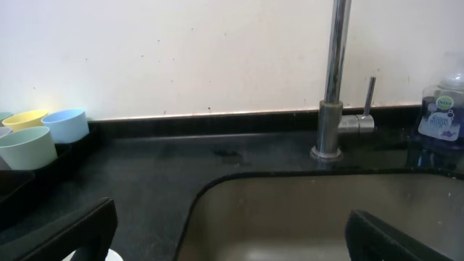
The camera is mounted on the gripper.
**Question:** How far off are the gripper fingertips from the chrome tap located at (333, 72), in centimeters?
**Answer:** Around 33.4 centimeters

